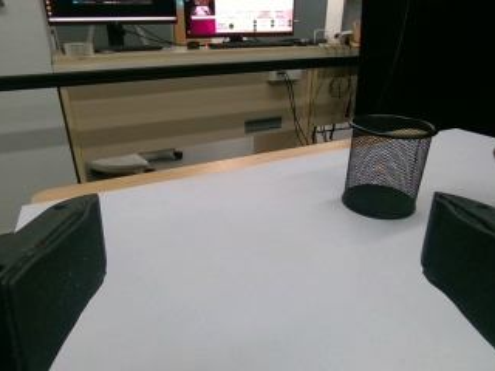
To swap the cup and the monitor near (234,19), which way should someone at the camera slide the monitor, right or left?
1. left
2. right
2

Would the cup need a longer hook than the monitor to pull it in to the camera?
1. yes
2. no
2

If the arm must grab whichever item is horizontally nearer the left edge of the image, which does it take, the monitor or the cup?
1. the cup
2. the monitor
2

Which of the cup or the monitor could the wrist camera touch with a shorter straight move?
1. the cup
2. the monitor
1

